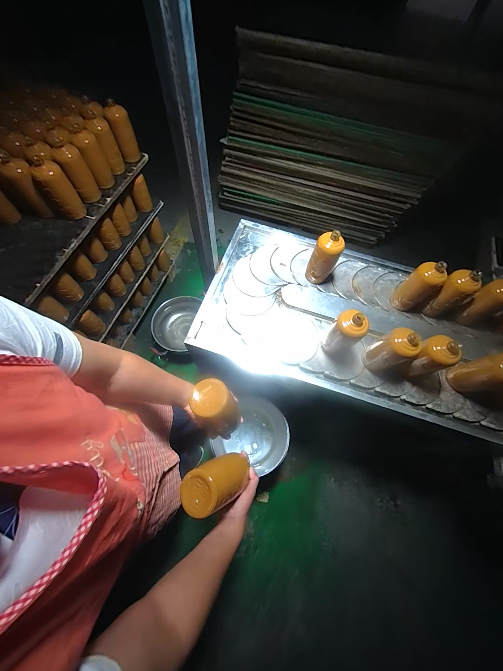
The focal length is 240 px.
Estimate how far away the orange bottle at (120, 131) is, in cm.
91.2
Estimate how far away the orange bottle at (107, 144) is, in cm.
87.0
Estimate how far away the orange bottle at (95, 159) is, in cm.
85.0
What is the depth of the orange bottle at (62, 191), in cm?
78.4
